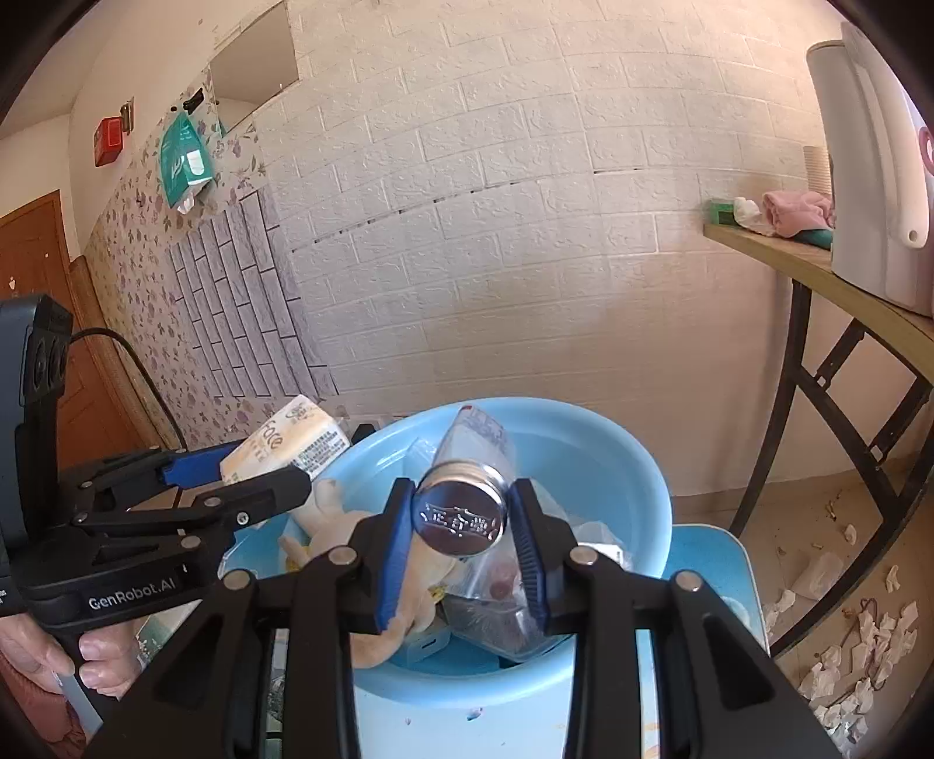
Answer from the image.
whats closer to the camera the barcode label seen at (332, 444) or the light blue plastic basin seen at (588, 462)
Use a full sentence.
Looking at the barcode label seen at (332, 444) and the light blue plastic basin seen at (588, 462), the camera sits closer to the barcode label.
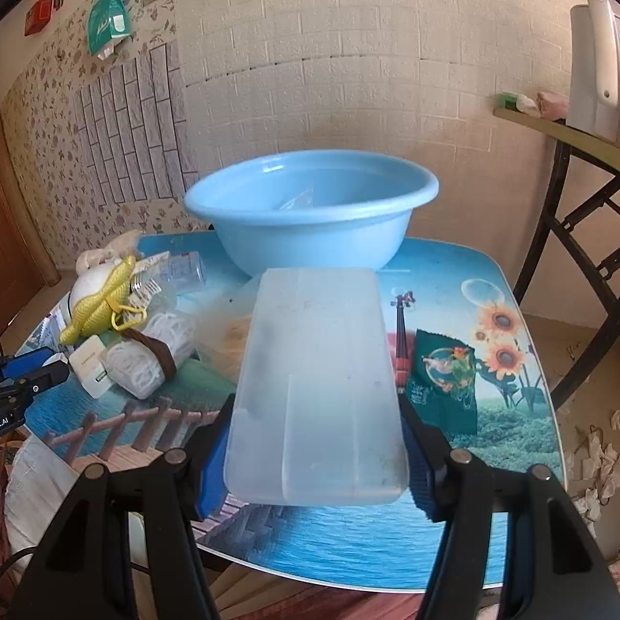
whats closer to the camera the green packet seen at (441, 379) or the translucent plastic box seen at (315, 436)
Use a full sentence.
Looking at the green packet seen at (441, 379) and the translucent plastic box seen at (315, 436), the camera sits closer to the translucent plastic box.
